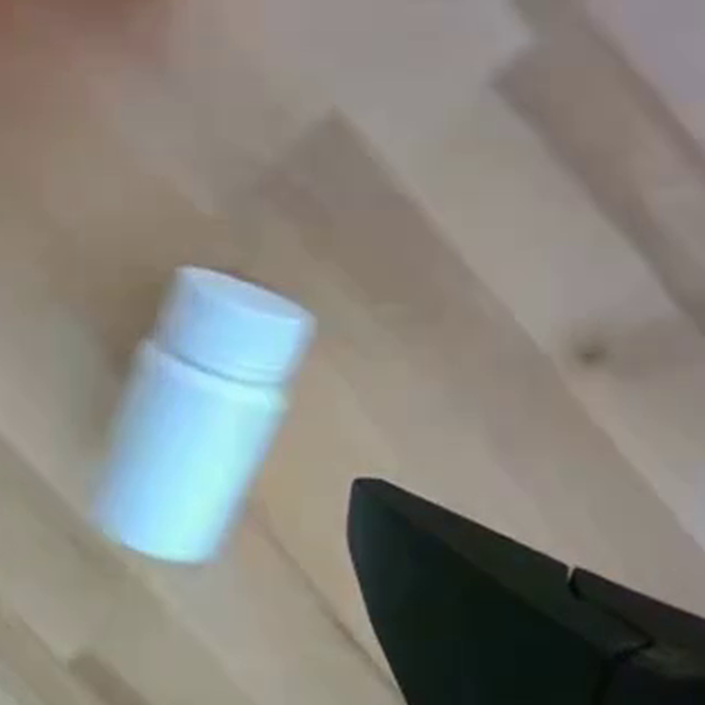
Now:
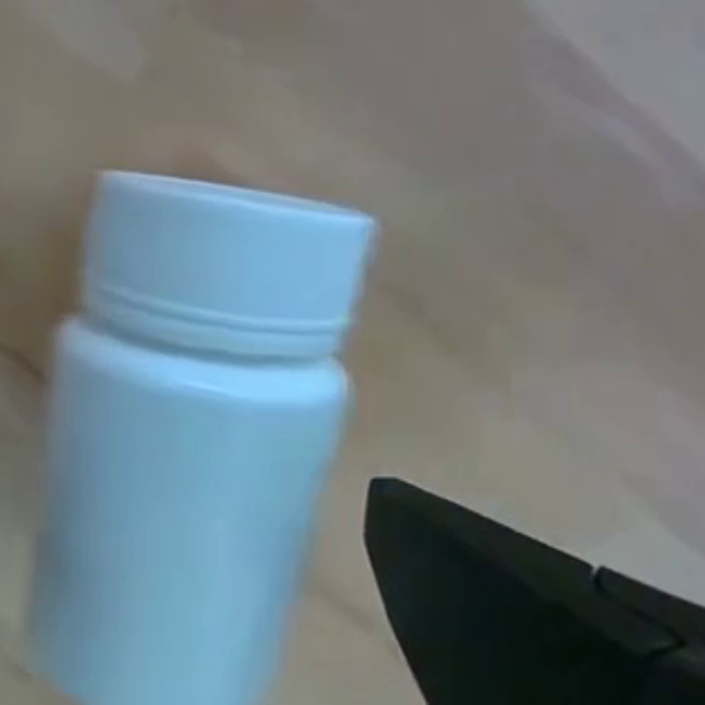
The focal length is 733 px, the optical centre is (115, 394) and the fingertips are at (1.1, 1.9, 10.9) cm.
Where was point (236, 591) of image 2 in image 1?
[206, 495]
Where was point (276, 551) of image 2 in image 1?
[230, 480]
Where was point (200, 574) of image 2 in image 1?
[190, 481]
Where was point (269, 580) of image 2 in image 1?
[224, 494]
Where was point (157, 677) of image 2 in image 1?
[161, 532]
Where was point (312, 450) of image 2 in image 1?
[257, 431]
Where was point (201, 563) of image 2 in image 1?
[191, 476]
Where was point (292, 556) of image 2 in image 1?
[239, 486]
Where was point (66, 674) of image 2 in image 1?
[112, 522]
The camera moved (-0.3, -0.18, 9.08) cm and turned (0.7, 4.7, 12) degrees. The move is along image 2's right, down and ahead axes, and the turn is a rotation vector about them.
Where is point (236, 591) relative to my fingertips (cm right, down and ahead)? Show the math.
Match in image 1: (206, 495)
Lens distortion: small
Without the rotation = (206, 495) rotated by (-0.7, -4.7, -12) degrees = (166, 488)
Disparity in y = 488 - 591 = -103 px
Pixels from centre = 488 - 394 = 94 px
Depth = (focal length * move down - pixels from centre * move ahead) / disparity = (733 * (-0.18) - 94 * 9.08) / (-103) = (-131.94 - 853.52) / (-103) = -985.46 / (-103) = 9.6 cm
Right of the camera = (x - centre x) * depth / focal length = (236 - 115) * 9.6 / 733 = 1.6 cm
Down from the camera = (y - centre y) * depth / focal length = (591 - 394) * 9.6 / 733 = 2.6 cm
From the fingertips = (right, down, depth) - fingertips = (1.6, 2.6, 9.6) - (1.1, 1.9, 10.9) = (0.5, 0.7, -1.3) cm
If I closed now, would that point be between the fingertips? yes
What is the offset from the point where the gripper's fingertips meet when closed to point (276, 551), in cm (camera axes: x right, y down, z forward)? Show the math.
Match in image 1: (230, 480)
Lens distortion: small
Without the rotation = (230, 480) rotated by (-0.7, -4.7, -12) degrees = (186, 469)
Disparity in x = 186 - 276 = -90 px
Pixels from centre = 186 - 115 = 71 px
Depth = (focal length * move right - pixels from centre * move ahead) / disparity = (733 * (-0.3) - 71 * 9.08) / (-90) = (-219.9 - 644.68) / (-90) = -864.58 / (-90) = 9.6 cm
Right of the camera = (x - centre x) * depth / focal length = (276 - 115) * 9.6 / 733 = 2.1 cm
Down from the camera = (y - centre y) * depth / focal length = (551 - 394) * 9.6 / 733 = 2.1 cm
From the fingertips = (right, down, depth) - fingertips = (2.1, 2.1, 9.6) - (1.1, 1.9, 10.9) = (1.0, 0.2, -1.3) cm
If I closed now, would that point be between the fingertips? yes
